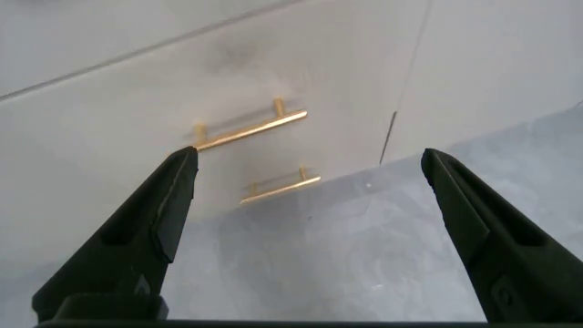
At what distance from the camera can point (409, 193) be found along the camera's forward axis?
0.702m

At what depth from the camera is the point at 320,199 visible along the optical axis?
2.367 ft

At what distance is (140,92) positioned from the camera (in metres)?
0.312

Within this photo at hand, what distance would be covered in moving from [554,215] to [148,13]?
0.853 metres

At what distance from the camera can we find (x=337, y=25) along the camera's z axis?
0.997 feet

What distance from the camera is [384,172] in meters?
0.723

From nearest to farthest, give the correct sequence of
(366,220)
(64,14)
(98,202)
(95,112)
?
(64,14)
(95,112)
(98,202)
(366,220)

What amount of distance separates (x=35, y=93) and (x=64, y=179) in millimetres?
182

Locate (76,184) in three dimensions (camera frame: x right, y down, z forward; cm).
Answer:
(-31.0, 3.3, 43.1)

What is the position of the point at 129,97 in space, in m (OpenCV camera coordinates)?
(-0.168, -0.068, 0.312)

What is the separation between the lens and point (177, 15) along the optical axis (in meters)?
0.252

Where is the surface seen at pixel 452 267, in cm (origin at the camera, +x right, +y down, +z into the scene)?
(34.5, 22.4, 62.5)

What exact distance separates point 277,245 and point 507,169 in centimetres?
58.1

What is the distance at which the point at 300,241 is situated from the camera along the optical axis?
702 millimetres

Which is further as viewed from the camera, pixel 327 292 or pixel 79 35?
pixel 327 292

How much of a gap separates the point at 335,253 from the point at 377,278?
0.340 feet

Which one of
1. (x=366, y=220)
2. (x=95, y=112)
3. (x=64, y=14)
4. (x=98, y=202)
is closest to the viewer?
(x=64, y=14)

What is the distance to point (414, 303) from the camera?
0.605m

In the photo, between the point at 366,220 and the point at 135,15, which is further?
the point at 366,220

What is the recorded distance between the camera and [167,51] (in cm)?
27.9

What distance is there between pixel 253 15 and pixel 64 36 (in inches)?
6.15

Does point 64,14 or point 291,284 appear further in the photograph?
point 291,284

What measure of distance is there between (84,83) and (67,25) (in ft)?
0.206
